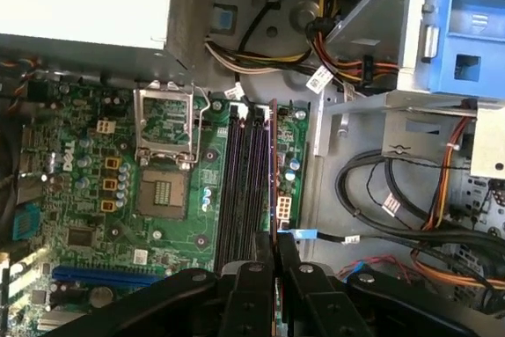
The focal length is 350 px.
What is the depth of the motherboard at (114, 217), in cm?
29.8
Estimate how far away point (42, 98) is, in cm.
28.9
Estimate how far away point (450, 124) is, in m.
0.259
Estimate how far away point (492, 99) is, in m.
0.151
